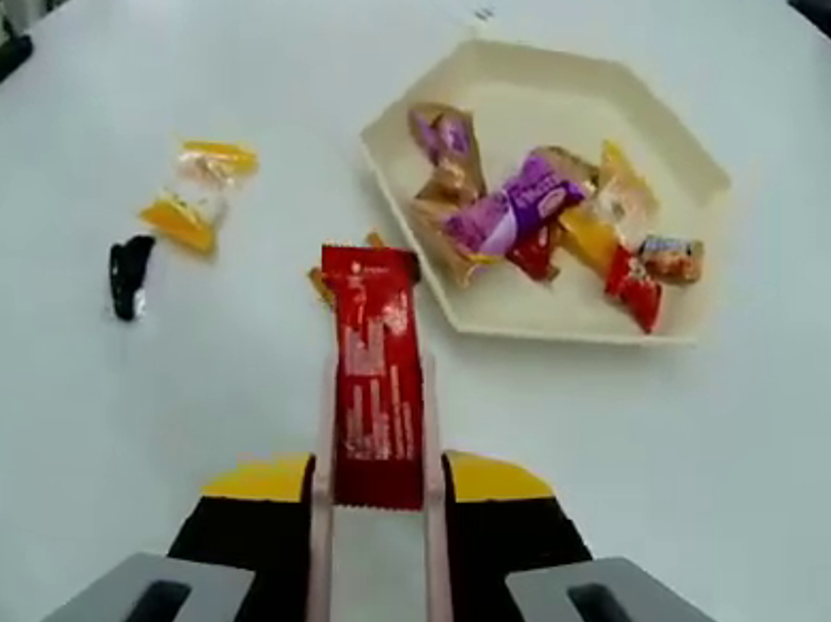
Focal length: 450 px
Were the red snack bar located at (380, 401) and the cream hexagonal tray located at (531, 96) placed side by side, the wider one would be the cream hexagonal tray.
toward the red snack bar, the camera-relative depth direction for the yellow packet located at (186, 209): closer
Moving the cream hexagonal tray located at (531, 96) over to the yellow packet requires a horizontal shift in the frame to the left.
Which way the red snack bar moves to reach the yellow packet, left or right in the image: left.
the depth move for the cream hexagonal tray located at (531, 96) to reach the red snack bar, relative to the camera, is closer
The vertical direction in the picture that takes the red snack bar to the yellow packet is up.
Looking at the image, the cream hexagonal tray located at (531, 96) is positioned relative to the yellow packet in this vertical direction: up.
